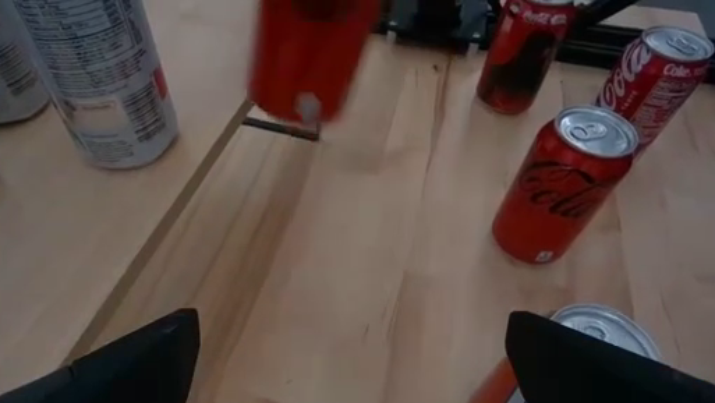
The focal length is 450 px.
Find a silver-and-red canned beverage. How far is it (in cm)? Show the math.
Position in the image: (658, 71)
Opposite edges: (623, 56), (681, 103)
Size in pixels = √((681 − 623)² + (103 − 56)²) = 75 px
True size ≈ 6.4 cm
Depth = focal length × true size / size in pixels = 450 × 6.4 / 75 = 38.4 cm
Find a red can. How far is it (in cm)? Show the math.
Position in the image: (534, 21)
Opposite edges: (495, 37), (549, 62)
Size in pixels = √((549 − 495)² + (62 − 37)²) = 60 px
True size ≈ 6.1 cm
Depth = focal length × true size / size in pixels = 450 × 6.1 / 60 = 45.8 cm
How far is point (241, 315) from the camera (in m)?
0.360
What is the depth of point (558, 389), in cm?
8.8
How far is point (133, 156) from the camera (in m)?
0.237
